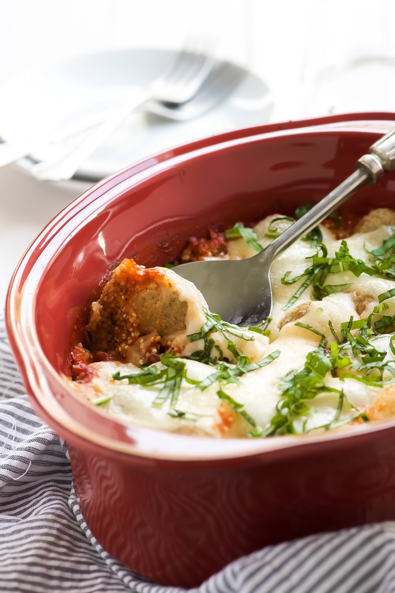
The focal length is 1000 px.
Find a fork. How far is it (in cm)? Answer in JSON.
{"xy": [155, 92], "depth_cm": 70.4}
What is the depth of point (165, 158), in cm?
53.6
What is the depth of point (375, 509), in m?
0.411
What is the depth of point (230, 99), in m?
0.725
